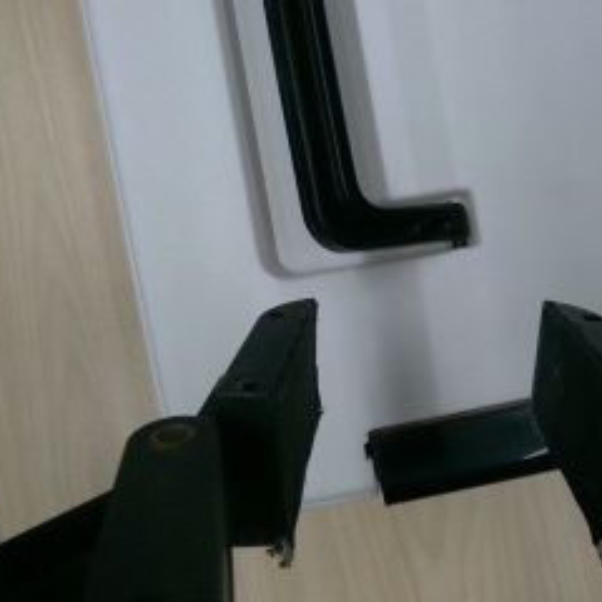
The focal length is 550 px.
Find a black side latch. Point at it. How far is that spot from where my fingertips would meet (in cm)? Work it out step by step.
Where the fingertips would meet: pixel (416, 332), depth: about 11.2 cm
Black side latch: pixel (462, 450), depth: about 14.8 cm
Forward = object depth - fingertip depth = 14.8 - 11.2 = 3.6 cm
Right of the fingertips: about 1.6 cm
Down from the fingertips: about 3.4 cm
Distance = sqrt(forward^2 + right^2 + down^2) = sqrt(3.6^2 + 1.6^2 + 3.4^2) = 5.2 cm
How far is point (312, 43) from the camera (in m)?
0.139
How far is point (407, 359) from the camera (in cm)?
14.8
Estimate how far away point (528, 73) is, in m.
0.150
